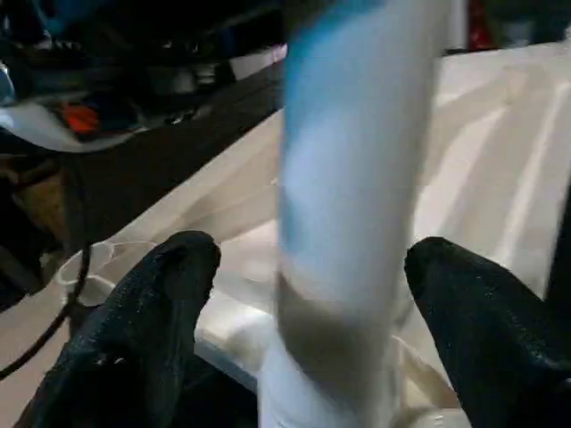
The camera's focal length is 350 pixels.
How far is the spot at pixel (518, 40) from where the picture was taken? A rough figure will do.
57 centimeters
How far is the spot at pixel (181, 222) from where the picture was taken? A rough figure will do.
35 centimeters
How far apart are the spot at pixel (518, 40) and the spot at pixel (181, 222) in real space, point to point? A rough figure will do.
61 centimeters
